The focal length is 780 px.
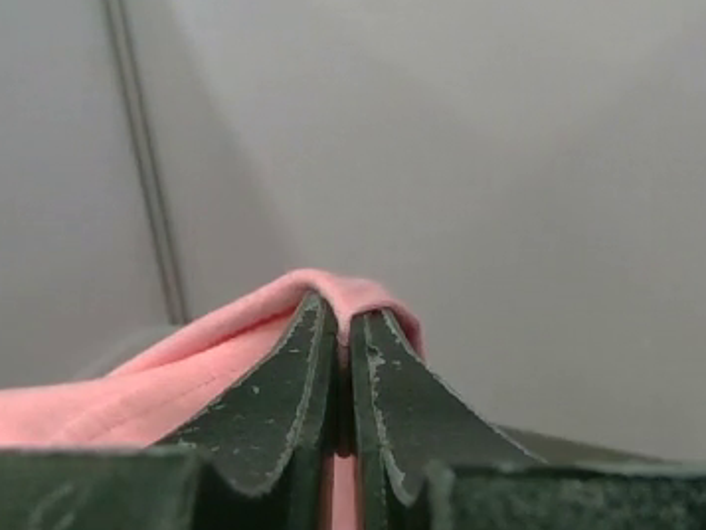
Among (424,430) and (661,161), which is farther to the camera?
(661,161)

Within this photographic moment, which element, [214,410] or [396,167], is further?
[396,167]

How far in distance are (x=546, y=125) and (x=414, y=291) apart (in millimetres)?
320

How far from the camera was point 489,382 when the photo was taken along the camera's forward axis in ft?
3.64

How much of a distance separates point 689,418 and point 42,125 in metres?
0.96

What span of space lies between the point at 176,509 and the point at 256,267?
122.7 centimetres

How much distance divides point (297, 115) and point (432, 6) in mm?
263

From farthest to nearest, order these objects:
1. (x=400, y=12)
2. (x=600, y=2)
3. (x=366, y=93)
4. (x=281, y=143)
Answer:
(x=281, y=143)
(x=366, y=93)
(x=400, y=12)
(x=600, y=2)

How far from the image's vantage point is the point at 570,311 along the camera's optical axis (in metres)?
1.00

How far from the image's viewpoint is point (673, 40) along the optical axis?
0.79m

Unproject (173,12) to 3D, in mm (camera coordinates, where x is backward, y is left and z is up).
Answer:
(-1124, 267, 374)

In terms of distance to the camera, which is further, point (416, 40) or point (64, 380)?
point (64, 380)

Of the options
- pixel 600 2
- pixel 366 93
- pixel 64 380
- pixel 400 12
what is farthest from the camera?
pixel 64 380

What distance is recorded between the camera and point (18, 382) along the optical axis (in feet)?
3.72

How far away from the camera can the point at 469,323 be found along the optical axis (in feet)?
3.56

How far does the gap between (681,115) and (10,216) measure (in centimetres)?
88.0

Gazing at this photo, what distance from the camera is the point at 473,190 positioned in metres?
0.99

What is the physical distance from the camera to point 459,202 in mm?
1011

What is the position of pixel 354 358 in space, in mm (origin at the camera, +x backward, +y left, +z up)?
(-108, 0, -13)

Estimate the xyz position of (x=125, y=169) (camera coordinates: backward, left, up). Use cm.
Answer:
(-123.9, 36.4, 15.5)

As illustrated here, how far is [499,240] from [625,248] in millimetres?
161

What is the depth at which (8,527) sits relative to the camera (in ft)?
0.11

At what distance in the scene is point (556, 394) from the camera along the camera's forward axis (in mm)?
1061
